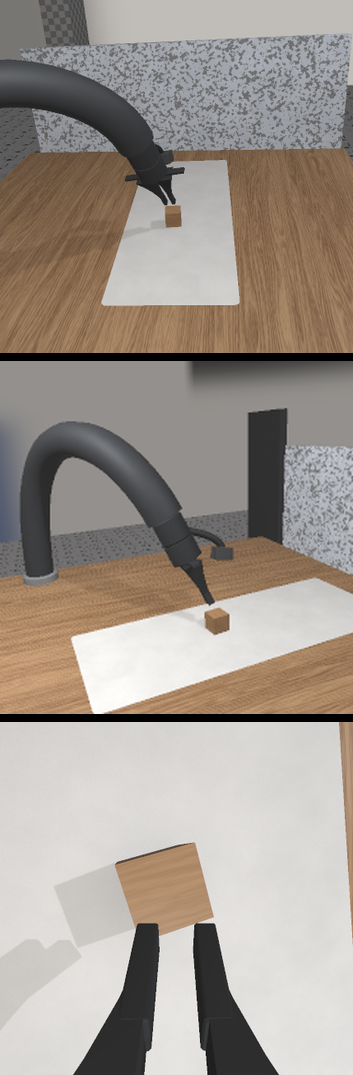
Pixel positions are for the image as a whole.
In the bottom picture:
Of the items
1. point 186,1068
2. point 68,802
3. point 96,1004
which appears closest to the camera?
point 68,802

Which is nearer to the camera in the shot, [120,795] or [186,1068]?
[120,795]

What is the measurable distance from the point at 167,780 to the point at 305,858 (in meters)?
0.10

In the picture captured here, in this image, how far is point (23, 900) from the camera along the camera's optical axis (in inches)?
4.68

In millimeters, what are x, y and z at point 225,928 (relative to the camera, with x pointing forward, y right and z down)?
(144, 29, 18)

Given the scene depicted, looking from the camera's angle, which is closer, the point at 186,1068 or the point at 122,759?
the point at 122,759

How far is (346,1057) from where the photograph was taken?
0.19 metres

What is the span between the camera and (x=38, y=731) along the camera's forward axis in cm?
10.6

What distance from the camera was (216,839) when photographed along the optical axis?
133 millimetres

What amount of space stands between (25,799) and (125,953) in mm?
91

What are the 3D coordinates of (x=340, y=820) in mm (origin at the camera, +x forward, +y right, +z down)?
(148, 105, -50)

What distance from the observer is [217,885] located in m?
0.14

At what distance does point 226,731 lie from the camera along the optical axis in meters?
0.12

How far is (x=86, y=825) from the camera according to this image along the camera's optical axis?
0.388ft

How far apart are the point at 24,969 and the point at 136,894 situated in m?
0.08

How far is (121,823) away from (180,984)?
0.321 feet

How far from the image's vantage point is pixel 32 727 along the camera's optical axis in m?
0.11

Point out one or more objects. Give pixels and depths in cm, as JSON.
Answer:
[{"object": "block", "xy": [165, 887], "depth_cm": 9.8}]
